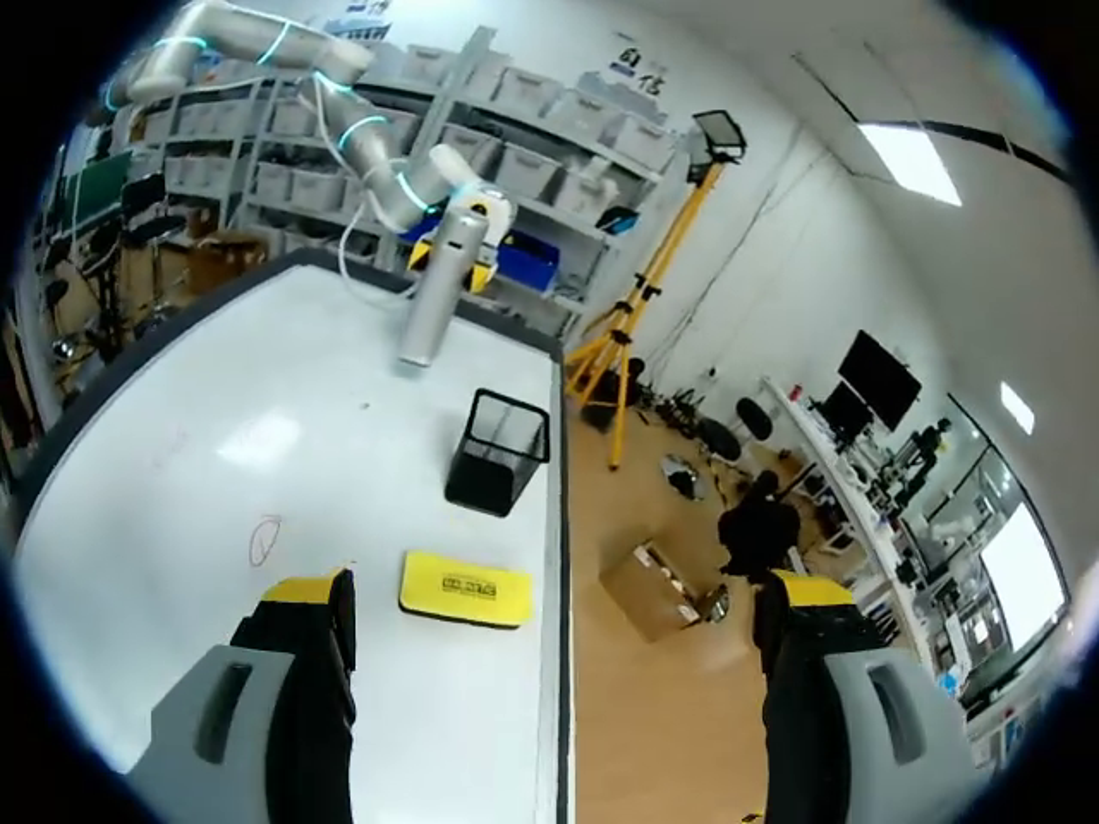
Could you tell me how long the holder located at (500, 450) is in the real world? A rough figure will do. 0.12 m
how wide the holder located at (500, 450) is? A rough figure will do. 0.07 m
What distance separates the holder located at (500, 450) from the eraser located at (466, 589)? A rough figure will do. 0.12 m
